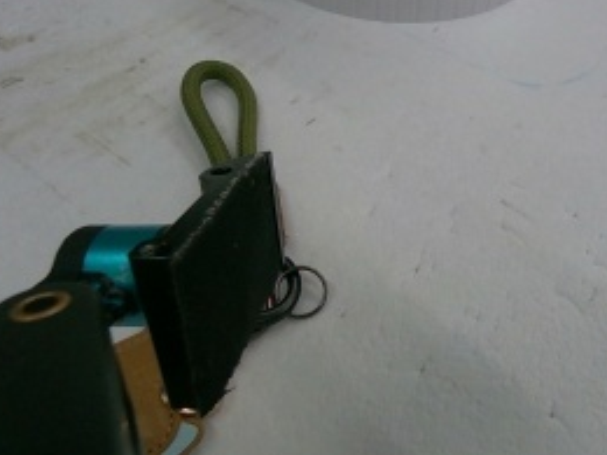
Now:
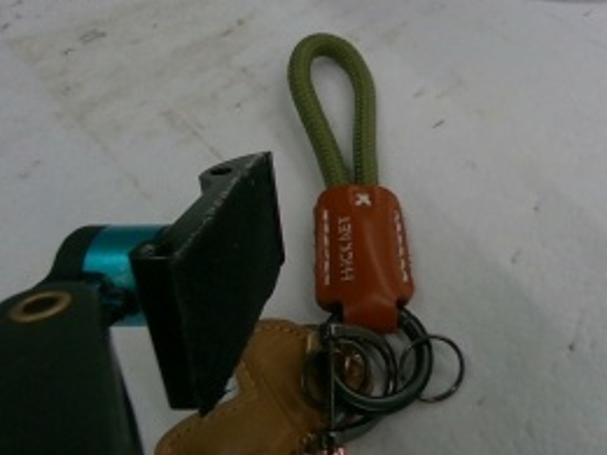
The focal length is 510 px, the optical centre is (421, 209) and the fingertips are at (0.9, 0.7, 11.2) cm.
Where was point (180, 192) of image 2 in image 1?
[94, 192]
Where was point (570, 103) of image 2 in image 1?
[419, 96]
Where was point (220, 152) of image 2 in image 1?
[128, 160]
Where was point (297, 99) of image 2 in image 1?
[190, 112]
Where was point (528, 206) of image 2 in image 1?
[384, 175]
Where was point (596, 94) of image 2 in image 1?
[440, 88]
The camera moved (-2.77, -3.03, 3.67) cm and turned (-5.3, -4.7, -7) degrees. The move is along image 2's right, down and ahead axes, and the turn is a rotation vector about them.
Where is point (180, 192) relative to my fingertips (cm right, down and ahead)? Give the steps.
Match in image 1: (94, 192)
Lens distortion: small
Without the rotation = (94, 192) rotated by (5.3, 4.7, 7) degrees = (154, 111)
Shift in y = 111 - 192 = -81 px
Pixels from centre = 111 - 209 = -98 px
Depth = (focal length * move down - pixels from centre * move ahead) / shift = (510 * (-3.03) - (-98) * 3.67) / (-81) = (-1545.3 - (-359.66)) / (-81) = -1185.64 / (-81) = 14.6 cm
Right of the camera = (x - centre x) * depth / focal length = (180 - 421) * 14.6 / 510 = -6.9 cm
Down from the camera = (y - centre y) * depth / focal length = (192 - 209) * 14.6 / 510 = -0.5 cm
From the fingertips = (right, down, depth) - fingertips = (-6.9, -0.5, 14.6) - (0.9, 0.7, 11.2) = (-7.8, -1.2, 3.4) cm
Between the fingers? no
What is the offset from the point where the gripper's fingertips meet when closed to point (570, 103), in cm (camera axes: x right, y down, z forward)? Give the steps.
Match in image 1: (419, 96)
Lens distortion: small
Without the rotation = (419, 96) rotated by (5.3, 4.7, 7) degrees = (478, 48)
Shift in x = 478 - 570 = -92 px
Pixels from centre = 478 - 421 = 57 px
Depth = (focal length * move right - pixels from centre * move ahead) / shift = (510 * (-2.77) - 57 * 3.67) / (-92) = (-1412.7 - 209.19) / (-92) = -1621.89 / (-92) = 17.6 cm
Right of the camera = (x - centre x) * depth / focal length = (570 - 421) * 17.6 / 510 = 5.1 cm
Down from the camera = (y - centre y) * depth / focal length = (103 - 209) * 17.6 / 510 = -3.7 cm
From the fingertips = (right, down, depth) - fingertips = (5.1, -3.7, 17.6) - (0.9, 0.7, 11.2) = (4.2, -4.4, 6.4) cm
Between the fingers? no
